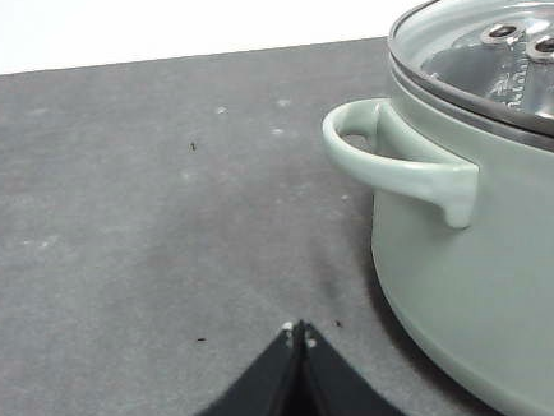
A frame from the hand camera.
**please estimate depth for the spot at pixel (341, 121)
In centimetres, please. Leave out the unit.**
23

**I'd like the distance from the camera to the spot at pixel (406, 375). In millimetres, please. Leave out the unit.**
269

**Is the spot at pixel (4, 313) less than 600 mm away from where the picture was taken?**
Yes.

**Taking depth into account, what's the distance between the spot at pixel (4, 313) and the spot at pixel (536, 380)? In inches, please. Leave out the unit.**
11

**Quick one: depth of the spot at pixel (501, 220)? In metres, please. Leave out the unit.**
0.19

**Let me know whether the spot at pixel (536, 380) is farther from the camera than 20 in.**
No.

